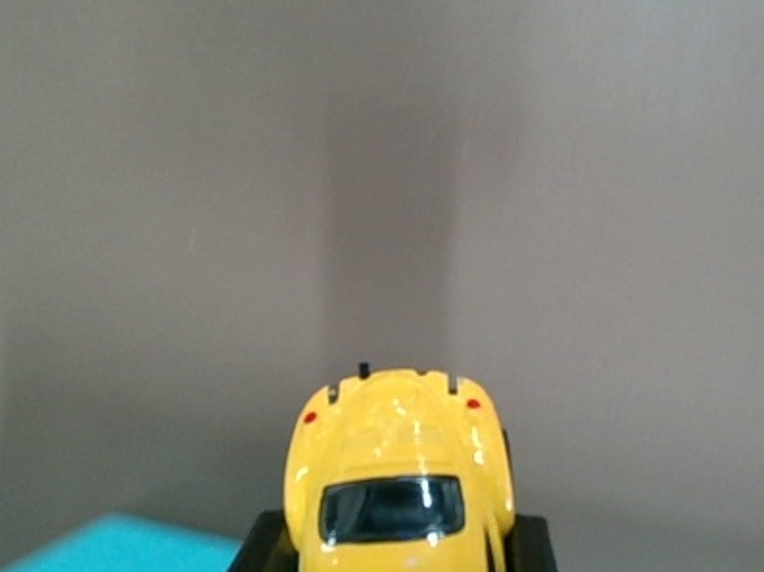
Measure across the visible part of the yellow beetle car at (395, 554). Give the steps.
Actual size ≈ 3.9 cm
Opposite edges: (300, 555), (504, 553)
Size in pixels = sqrt((504 - 300)^2 + (555 - 553)^2) = 204 px
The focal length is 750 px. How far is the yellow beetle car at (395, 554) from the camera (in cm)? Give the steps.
Distance from the camera = focal length * actual size / size in pixels = 750 * 3.9 / 204 = 14.3 cm
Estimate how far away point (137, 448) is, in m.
0.299
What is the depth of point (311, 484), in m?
0.148
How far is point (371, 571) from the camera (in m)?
0.138
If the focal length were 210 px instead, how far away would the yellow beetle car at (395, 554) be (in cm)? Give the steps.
Distance from the camera = focal length * actual size / size in pixels = 210 * 3.9 / 204 = 4.0 cm
